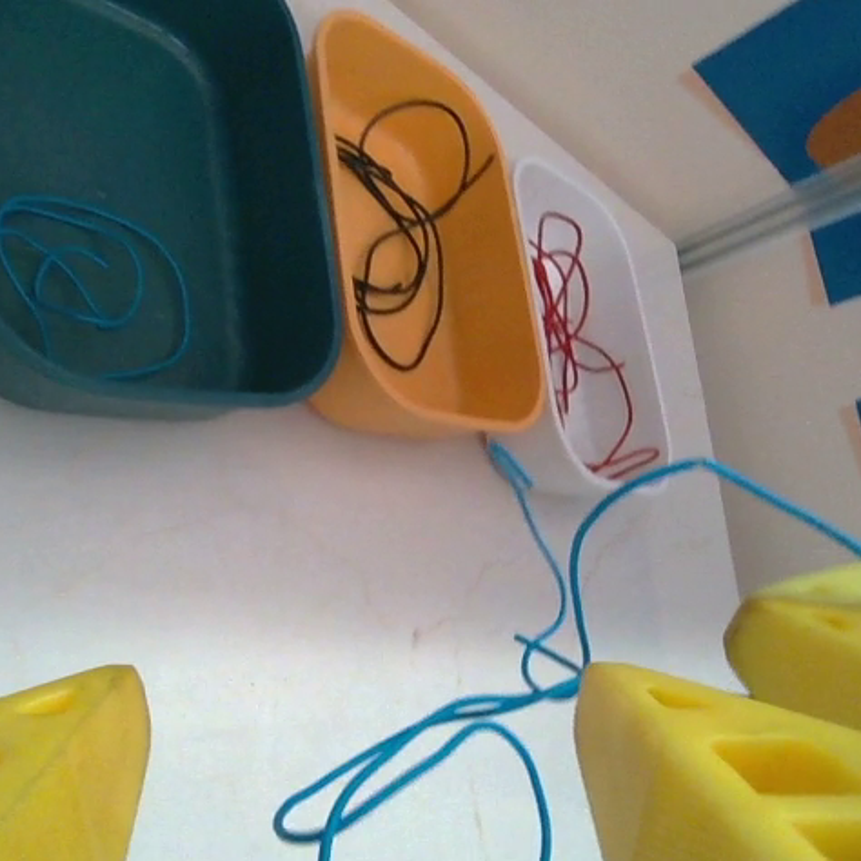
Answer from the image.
### How long is a straight line from the fingertips to the orange bin @ (485,309)? Give it in m. Round it.
about 0.40 m

### Which way and how far, on each of its three axes, should the hand travel to reach the teal bin @ (267,182)? Give it in m. Round it.
left by 0.05 m, then up by 0.03 m, then forward by 0.31 m

